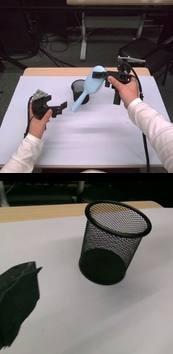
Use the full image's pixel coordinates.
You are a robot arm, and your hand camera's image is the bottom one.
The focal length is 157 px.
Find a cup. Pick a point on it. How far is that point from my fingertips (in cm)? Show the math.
Where the fingertips would meet: pixel (117, 270), depth: about 11.2 cm
Cup: pixel (113, 241), depth: about 18.8 cm
Forward = object depth - fingertip depth = 18.8 - 11.2 = 7.6 cm
Right of the fingertips: about 0.2 cm
Down from the fingertips: about -3.3 cm
Total distance = sqrt(forward^2 + right^2 + down^2) = sqrt(7.6^2 + 0.2^2 + (-3.3)^2) = 8.3 cm
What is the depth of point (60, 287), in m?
0.227
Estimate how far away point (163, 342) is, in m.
0.206
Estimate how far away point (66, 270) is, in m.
0.252
